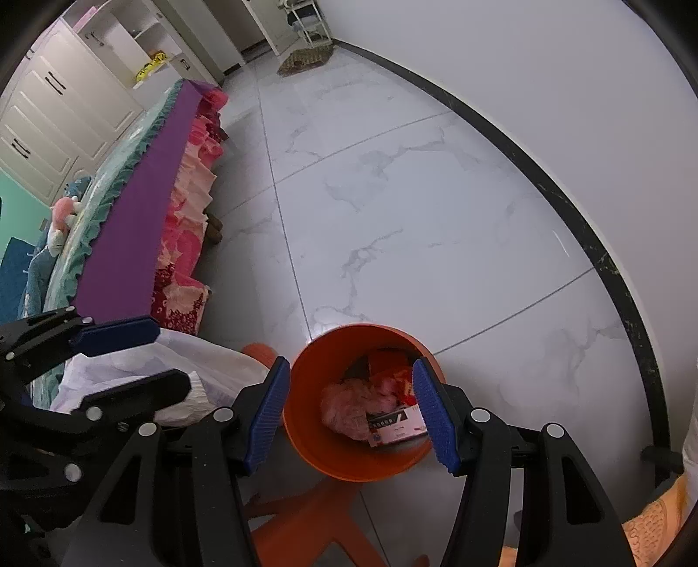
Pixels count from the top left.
### Estimate the camera's range to pixel <291, 274>.
a: 0.769 m
b: 0.362 m
a

### Tell me the distance between the camera and pixel <277, 510>.
a: 0.362 m
b: 0.096 m
c: 0.186 m
a

### Tell me if pixel <158, 216> is beyond 0.94 m from the camera.
a: No
b: Yes
a

